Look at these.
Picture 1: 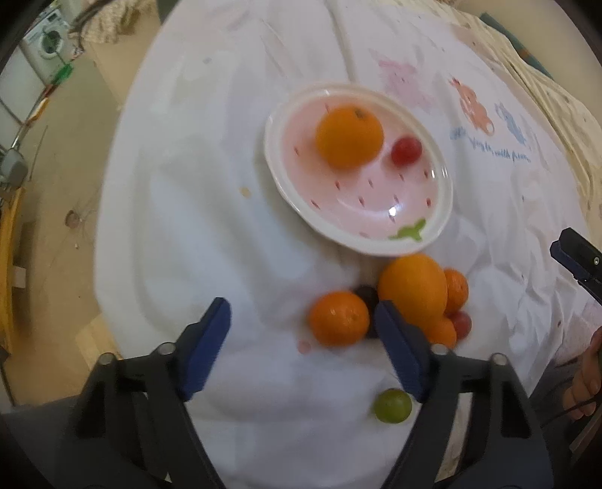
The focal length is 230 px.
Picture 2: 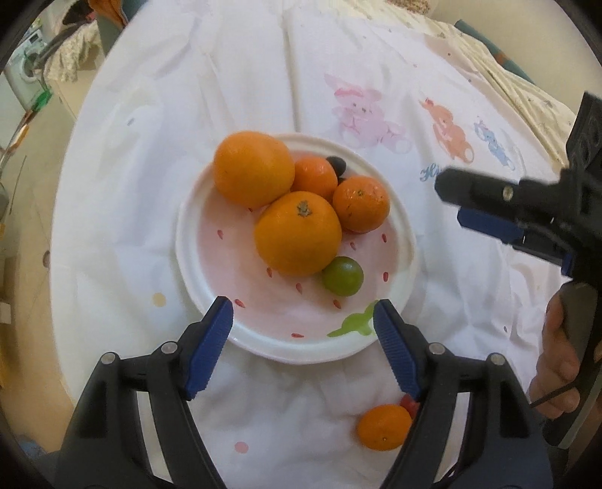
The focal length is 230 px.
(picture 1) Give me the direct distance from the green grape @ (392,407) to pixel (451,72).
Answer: 57.5 cm
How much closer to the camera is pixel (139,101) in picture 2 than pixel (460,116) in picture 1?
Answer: 10.0 cm
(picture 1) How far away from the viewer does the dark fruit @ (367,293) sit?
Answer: 17.8 cm
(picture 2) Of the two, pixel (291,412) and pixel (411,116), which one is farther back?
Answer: pixel (411,116)
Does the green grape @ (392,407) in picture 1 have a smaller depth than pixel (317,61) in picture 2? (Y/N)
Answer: Y
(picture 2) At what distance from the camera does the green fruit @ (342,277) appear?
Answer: 17.1 cm
